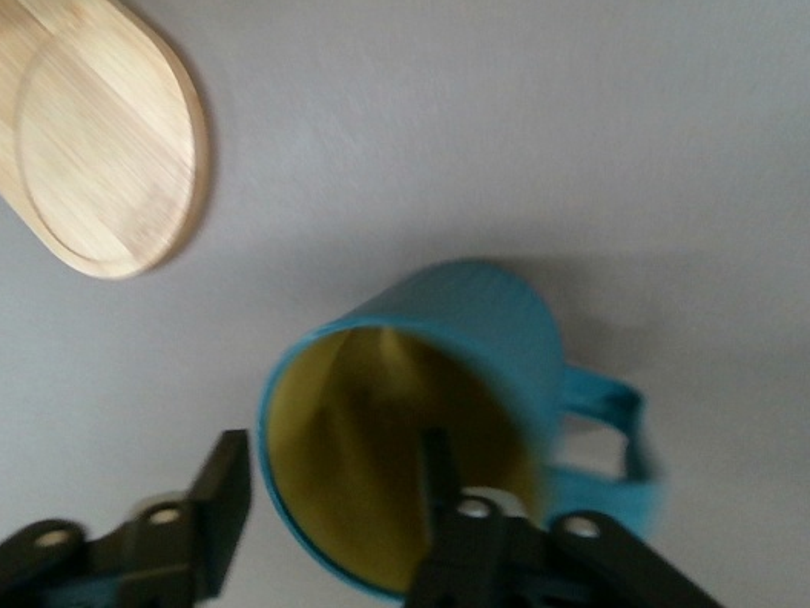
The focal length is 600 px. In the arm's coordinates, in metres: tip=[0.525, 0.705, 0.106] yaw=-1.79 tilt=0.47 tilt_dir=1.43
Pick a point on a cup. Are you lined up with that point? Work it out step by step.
Cup: at (384, 381)
Where the gripper would land: (439, 359)
Error right in the image ≈ -0.020 m
Error up in the image ≈ -0.008 m
Image right, in the arm's axes = (cos(yaw), sin(yaw)) = (cos(-1.79), sin(-1.79)) = (-0.217, -0.976)
Image up, in the arm's axes = (-sin(yaw), cos(yaw)) = (0.976, -0.217)
Move = error right × image right + error up × image up = -0.020 × (-0.217, -0.976) + (-0.008) × (0.976, -0.217) = (-0.003, 0.021) m
Target = tip + move = (0.525, 0.705) + (-0.003, 0.021) = (0.522, 0.726) m
Length of the move = √((-0.003)² + 0.021²) = 0.021 m
Lined up (within 0.02 m)? 0.021 ≥ 0.02, so no
